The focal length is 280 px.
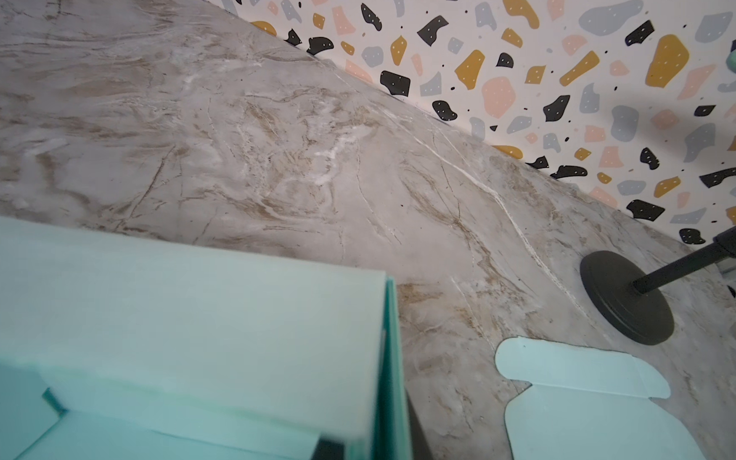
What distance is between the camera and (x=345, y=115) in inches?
16.23

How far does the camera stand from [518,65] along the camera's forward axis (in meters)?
0.429

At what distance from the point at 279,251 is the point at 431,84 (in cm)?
39.1

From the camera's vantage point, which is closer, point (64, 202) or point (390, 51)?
point (64, 202)

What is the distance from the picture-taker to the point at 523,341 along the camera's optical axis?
0.281 m

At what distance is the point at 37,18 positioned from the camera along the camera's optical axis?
1.125ft

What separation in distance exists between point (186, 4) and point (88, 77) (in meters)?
0.232

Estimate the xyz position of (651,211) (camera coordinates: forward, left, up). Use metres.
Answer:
(0.503, -0.510, 0.031)

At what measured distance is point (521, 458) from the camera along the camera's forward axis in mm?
223

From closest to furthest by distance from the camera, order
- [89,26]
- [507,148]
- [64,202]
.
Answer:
[64,202] → [89,26] → [507,148]

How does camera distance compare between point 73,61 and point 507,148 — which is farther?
point 507,148

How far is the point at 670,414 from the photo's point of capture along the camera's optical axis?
0.281 meters

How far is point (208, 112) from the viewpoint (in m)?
0.336

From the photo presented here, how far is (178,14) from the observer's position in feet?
1.422

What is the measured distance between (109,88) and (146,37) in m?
0.119

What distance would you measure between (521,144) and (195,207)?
0.511m

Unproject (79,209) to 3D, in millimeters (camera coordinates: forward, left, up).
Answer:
(235, 237, 16)
